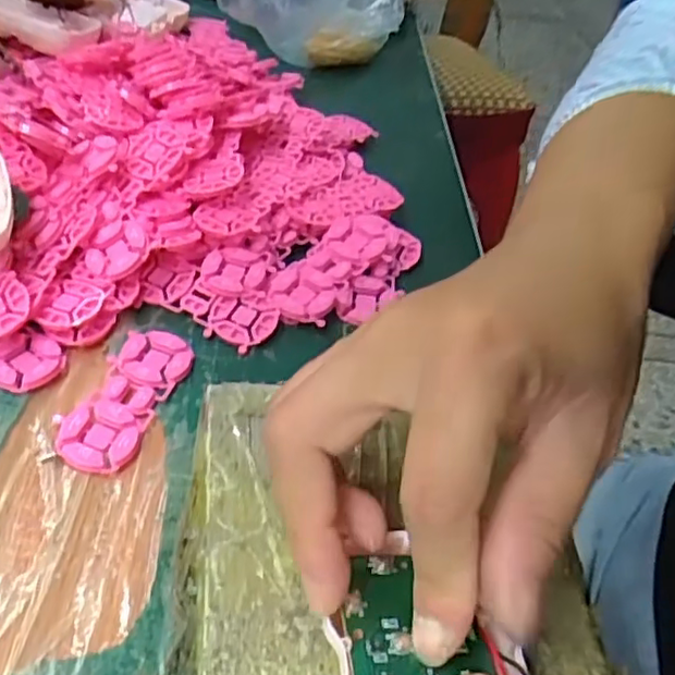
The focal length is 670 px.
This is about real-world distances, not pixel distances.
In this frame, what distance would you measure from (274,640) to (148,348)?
0.144 metres

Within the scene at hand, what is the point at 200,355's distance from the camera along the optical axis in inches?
11.65

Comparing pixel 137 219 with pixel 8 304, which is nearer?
pixel 8 304

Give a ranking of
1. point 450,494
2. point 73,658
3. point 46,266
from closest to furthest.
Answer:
point 450,494 < point 73,658 < point 46,266

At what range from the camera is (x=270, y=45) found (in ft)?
1.641

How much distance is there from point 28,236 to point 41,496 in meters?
0.125

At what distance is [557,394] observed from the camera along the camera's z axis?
0.183 meters

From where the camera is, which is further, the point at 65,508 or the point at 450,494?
the point at 65,508

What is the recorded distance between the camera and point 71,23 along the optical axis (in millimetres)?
418

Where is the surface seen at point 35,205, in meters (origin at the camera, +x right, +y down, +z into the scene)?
(-0.141, -0.062, 0.302)

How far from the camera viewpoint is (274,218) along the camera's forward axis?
13.79 inches

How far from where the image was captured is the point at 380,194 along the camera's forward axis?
15.43 inches

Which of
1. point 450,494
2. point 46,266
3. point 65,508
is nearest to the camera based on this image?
point 450,494

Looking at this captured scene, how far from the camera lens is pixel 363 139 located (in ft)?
1.473

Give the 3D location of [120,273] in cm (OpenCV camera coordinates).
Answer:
(-9.8, -2.9, 29.4)

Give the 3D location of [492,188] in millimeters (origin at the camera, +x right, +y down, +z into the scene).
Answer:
(253, -246, 1176)

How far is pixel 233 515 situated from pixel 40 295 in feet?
0.451

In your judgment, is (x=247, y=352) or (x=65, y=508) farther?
(x=247, y=352)

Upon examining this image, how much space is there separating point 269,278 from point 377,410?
162mm

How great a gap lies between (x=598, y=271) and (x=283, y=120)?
9.97 inches

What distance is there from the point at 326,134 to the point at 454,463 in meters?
0.307

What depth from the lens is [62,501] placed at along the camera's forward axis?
233 millimetres

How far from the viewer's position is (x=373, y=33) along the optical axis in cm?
51.1
